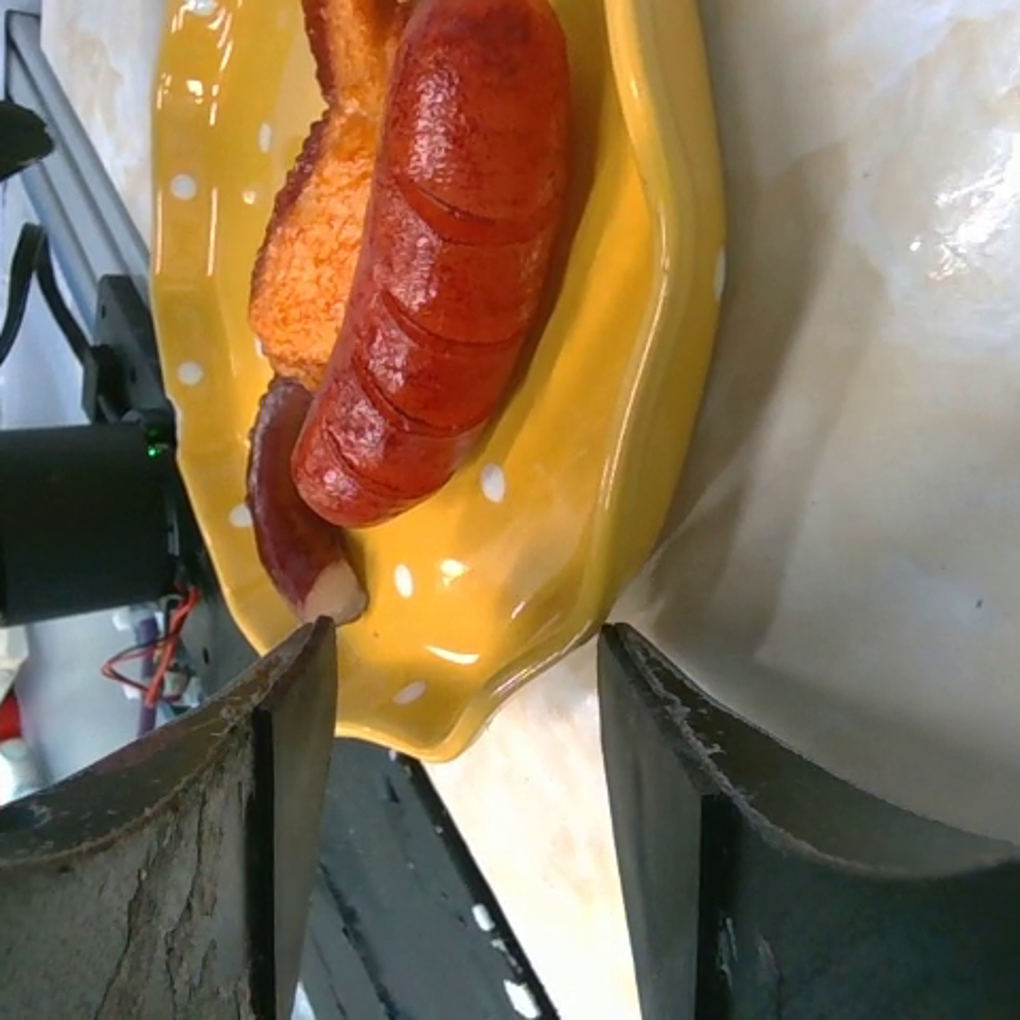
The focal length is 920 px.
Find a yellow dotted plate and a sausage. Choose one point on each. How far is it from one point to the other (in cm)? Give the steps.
Yellow dotted plate: at (500, 568), depth ≈ 16.9 cm
Sausage: at (468, 171), depth ≈ 12.2 cm
Gap across the image ≈ 5.6 cm
Depth gap = 16.9 − 12.2 = 4.7 cm
Straight-line distance = √(gap across the image² + depth gap²) = √(5.6² + 4.7²) = 7.3 cm
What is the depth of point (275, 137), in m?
0.222
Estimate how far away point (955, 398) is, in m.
0.106
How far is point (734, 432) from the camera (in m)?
0.133
